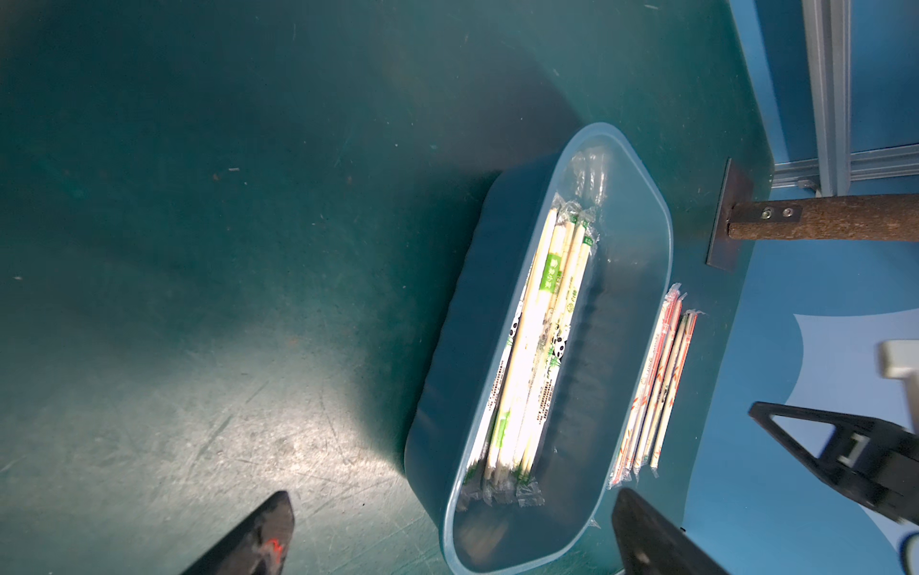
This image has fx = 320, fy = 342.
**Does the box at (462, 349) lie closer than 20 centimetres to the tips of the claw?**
yes

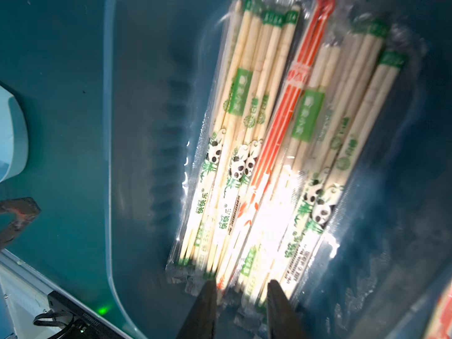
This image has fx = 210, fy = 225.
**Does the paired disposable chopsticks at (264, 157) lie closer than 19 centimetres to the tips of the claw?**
yes

